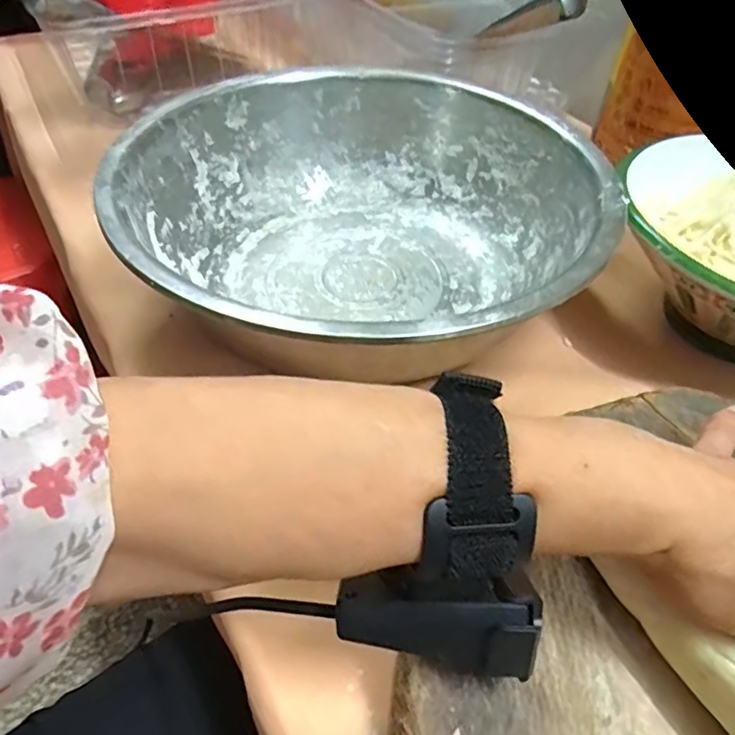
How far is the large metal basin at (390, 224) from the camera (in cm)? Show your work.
Endpoints: (92, 195), (625, 231)
Physical size ≈ 40.1 cm
Apparent size = sqrt((625 - 92)^2 + (231 - 195)^2) = 534 px
Focal length ≈ 570 px
Distance = focal length * physical size / apparent size = 570 * 40.1 / 534 = 42.8 cm
